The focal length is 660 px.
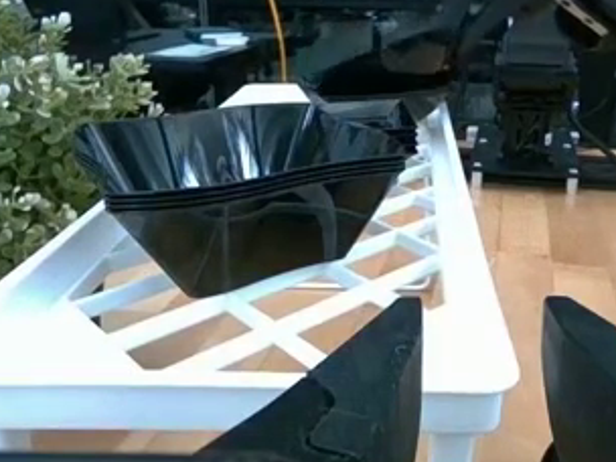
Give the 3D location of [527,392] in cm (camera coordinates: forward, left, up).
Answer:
(37.7, -13.0, -9.6)

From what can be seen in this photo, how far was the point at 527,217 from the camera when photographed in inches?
24.83

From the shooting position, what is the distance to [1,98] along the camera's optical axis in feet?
0.959

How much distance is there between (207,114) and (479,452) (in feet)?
0.712

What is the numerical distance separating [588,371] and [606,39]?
39.3 cm

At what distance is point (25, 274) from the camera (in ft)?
0.669

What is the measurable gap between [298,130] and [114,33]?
2.361 m

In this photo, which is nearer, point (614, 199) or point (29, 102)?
point (29, 102)

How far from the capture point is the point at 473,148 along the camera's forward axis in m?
0.755

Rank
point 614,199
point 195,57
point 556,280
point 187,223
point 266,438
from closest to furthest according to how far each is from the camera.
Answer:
point 266,438 < point 187,223 < point 556,280 < point 614,199 < point 195,57

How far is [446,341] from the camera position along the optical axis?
15.5 centimetres

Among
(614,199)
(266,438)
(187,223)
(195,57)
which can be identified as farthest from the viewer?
(195,57)

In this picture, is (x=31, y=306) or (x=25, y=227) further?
(x=25, y=227)

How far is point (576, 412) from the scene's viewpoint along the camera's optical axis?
83 mm

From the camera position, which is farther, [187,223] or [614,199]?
[614,199]

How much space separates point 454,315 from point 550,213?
1.703ft

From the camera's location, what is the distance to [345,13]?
10.690 feet

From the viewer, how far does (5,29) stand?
332 mm

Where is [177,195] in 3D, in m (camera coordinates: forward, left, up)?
(0.171, 0.031, 0.009)

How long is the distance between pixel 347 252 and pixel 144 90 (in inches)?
8.08

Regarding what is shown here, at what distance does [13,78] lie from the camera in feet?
0.977

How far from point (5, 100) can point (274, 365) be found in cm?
18.3

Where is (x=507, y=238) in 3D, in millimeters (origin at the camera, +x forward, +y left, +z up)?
(584, -184, -7)
